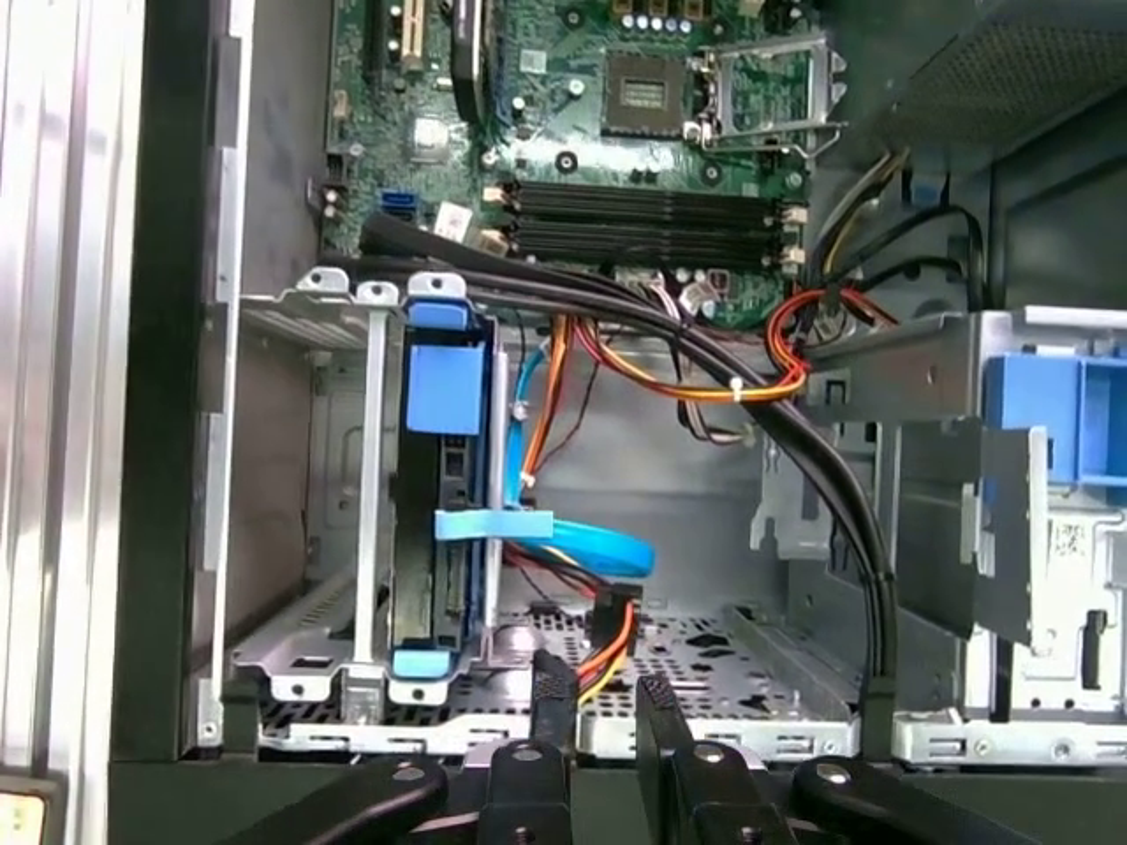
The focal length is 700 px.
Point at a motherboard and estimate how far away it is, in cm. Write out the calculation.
Location: (631, 139)
Endpoints: (328, 122), (809, 168)
Size in the image = sqrt((809 - 328)^2 + (168 - 122)^2) = 483 px
Actual size: about 24.7 cm
Distance from the camera = focal length * actual size / size in the image = 700 * 24.7 / 483 = 35.8 cm
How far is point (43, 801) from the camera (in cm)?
35.1
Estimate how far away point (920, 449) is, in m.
0.248
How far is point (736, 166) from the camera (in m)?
0.360
